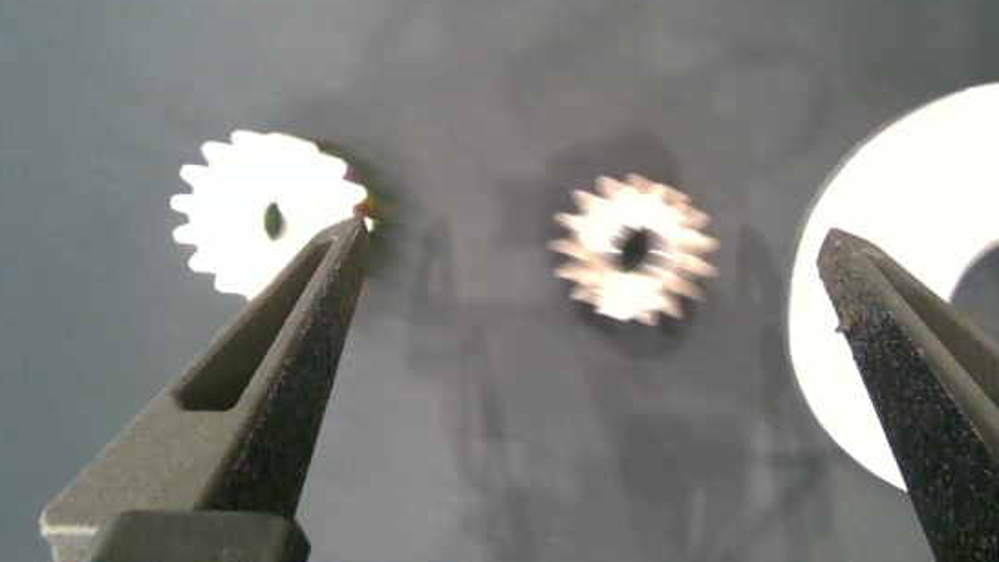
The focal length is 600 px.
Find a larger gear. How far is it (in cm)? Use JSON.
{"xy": [260, 207], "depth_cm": 17.4}
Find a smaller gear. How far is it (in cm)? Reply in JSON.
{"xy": [635, 246], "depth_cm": 18.2}
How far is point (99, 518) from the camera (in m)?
0.062
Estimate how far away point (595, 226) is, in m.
0.173
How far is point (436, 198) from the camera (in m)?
0.199
